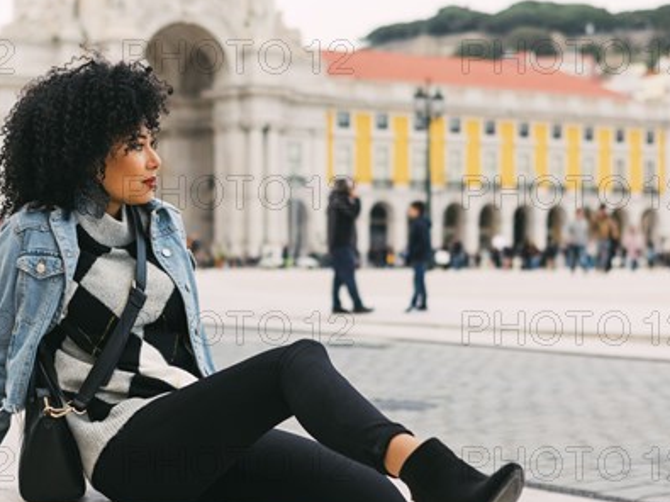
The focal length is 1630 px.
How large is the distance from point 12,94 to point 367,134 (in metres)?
16.1

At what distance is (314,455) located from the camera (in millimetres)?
3275

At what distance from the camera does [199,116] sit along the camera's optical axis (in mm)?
65770

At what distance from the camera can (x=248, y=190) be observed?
61.9 metres

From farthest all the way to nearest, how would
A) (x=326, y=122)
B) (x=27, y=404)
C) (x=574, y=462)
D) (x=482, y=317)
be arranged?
(x=326, y=122) > (x=482, y=317) > (x=574, y=462) > (x=27, y=404)

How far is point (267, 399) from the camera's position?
10.3 feet

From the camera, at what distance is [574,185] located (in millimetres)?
78087

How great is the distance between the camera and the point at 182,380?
344 cm

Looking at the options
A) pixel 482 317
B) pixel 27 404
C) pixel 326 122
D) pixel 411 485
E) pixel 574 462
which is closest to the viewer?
pixel 411 485

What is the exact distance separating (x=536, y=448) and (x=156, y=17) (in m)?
55.3

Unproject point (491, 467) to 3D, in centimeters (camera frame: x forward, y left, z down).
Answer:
(597, -57, 79)

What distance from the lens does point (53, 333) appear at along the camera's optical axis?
3.40 metres

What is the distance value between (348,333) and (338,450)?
11351mm

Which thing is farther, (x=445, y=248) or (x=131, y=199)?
(x=445, y=248)

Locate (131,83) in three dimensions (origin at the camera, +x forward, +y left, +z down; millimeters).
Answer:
(3504, 439, -360)

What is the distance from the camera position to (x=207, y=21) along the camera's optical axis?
6207cm

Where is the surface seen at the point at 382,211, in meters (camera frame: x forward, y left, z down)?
(71.52, -2.08, -1.75)

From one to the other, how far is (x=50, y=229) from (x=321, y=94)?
64.9 metres

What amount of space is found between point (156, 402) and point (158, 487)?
0.55ft

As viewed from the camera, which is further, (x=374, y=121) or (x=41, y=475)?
(x=374, y=121)

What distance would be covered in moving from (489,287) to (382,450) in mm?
25185

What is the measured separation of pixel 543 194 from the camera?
2991 inches
